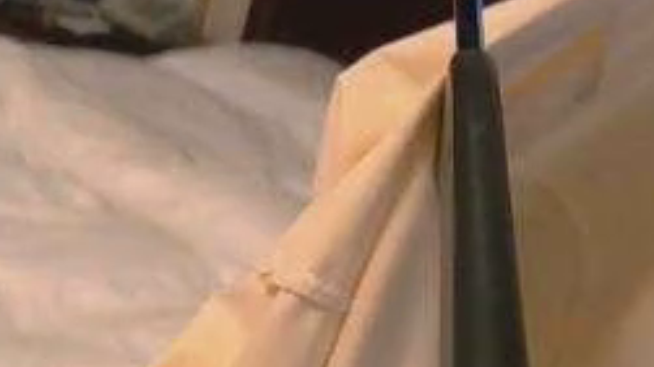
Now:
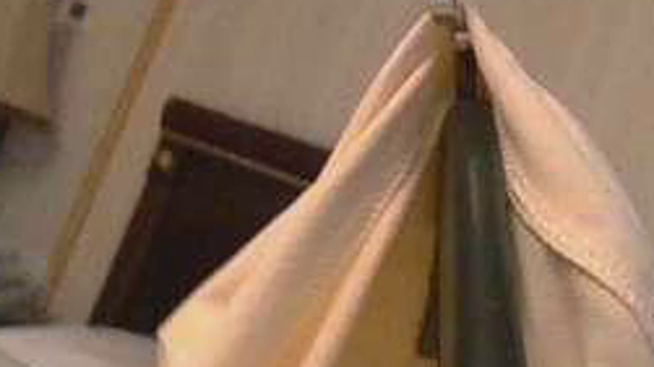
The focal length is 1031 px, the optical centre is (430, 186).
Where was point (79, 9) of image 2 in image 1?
out of view
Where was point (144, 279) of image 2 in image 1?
out of view
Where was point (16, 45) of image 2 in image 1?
out of view
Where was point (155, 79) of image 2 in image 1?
out of view
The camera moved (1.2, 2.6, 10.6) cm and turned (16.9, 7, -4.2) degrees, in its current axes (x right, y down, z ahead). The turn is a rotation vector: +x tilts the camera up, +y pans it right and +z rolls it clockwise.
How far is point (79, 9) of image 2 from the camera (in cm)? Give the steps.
Same point in image 1: out of view, so can't triangulate
Depth ≈ 268.5 cm
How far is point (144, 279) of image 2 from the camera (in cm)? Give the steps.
Same point in image 1: out of view, so can't triangulate
Depth ≈ 230.8 cm
